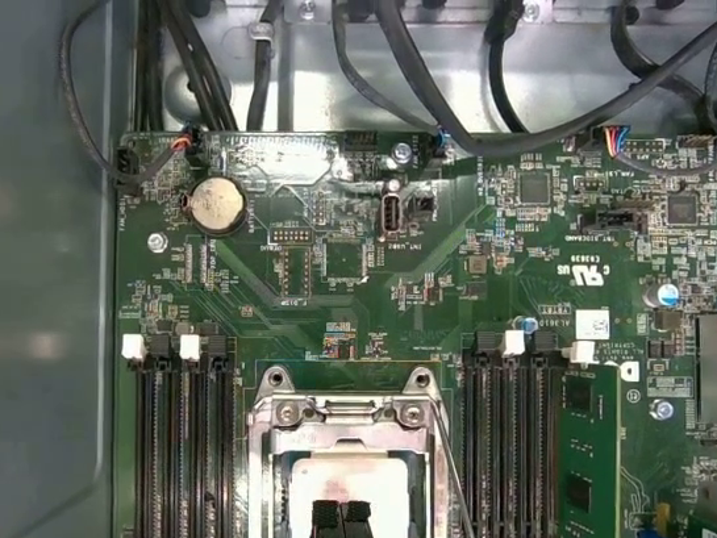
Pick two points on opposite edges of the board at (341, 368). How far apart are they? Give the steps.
True size ≈ 22.3 cm
Opposite edges: (116, 363), (696, 378)
Apparent size = √((696 - 116)² + (378 - 363)²) = 580 px
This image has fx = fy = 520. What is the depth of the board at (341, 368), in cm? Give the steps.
Distance from the camera = focal length · true size / apparent size = 520 · 22.3 / 580 = 20.0 cm
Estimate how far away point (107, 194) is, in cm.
19.7
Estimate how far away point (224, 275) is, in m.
0.20
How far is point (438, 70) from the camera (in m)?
0.22
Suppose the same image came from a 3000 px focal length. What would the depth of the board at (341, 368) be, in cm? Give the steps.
Distance from the camera = focal length · true size / apparent size = 3000 · 22.3 / 580 = 115.3 cm
